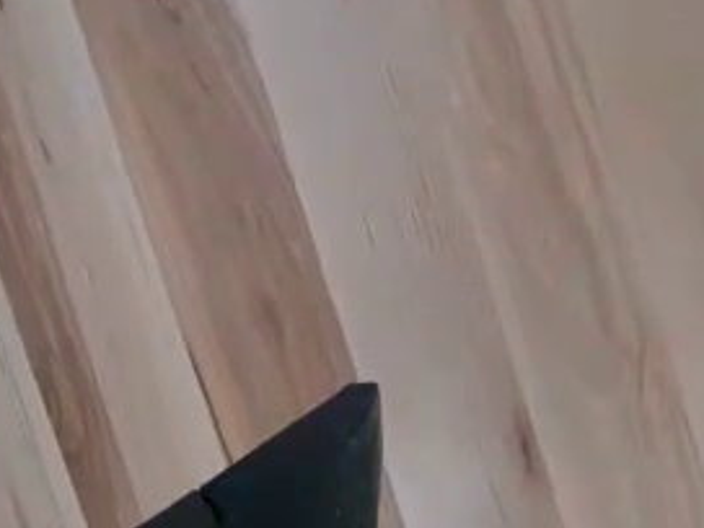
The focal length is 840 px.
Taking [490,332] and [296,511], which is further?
[490,332]

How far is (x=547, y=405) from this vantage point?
23.7 centimetres

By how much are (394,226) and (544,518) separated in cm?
9.6

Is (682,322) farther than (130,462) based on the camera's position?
No

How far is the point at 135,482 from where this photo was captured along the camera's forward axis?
0.827ft

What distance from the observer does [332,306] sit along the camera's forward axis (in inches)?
9.56

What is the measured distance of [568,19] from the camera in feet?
0.76

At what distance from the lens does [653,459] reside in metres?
0.23

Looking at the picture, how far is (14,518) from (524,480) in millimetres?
147

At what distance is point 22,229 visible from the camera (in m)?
0.25

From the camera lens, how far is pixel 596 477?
0.24 m

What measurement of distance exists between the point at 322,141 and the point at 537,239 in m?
0.07

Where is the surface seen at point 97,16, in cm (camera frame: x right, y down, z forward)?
(-6.9, -6.9, 24.5)

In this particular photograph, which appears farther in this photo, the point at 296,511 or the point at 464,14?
the point at 464,14

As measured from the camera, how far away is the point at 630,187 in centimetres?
23.1

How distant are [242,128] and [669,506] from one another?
0.16 meters

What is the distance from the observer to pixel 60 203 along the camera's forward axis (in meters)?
0.25

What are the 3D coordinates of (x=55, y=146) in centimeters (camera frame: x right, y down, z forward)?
(-8.1, -3.3, 24.9)

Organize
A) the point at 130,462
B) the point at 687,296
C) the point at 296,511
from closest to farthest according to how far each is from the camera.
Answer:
the point at 296,511 < the point at 687,296 < the point at 130,462

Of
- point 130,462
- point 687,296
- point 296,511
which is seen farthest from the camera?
point 130,462

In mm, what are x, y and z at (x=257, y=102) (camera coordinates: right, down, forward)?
(-25, -45, 242)

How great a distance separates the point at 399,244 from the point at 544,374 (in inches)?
2.20

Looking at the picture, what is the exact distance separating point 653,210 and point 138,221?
14.6 centimetres
